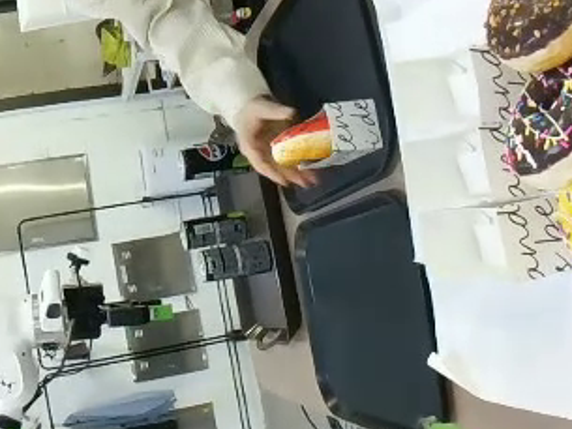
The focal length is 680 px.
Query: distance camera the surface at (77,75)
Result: 183.8 inches or so.
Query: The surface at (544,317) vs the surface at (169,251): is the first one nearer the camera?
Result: Yes.
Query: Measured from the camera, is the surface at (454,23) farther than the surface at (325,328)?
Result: No.
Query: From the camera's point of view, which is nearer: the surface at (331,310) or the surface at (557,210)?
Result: Looks like the surface at (557,210).
